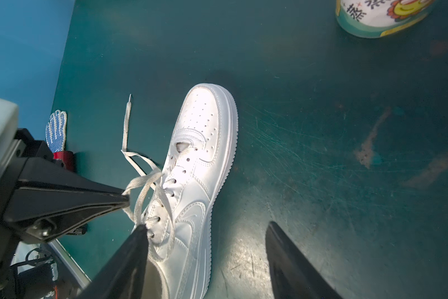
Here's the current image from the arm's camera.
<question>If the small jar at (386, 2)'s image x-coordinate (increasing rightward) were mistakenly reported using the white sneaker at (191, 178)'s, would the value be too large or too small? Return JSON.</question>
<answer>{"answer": "too small"}</answer>
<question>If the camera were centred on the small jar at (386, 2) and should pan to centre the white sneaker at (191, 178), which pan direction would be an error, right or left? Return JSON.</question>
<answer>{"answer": "right"}</answer>
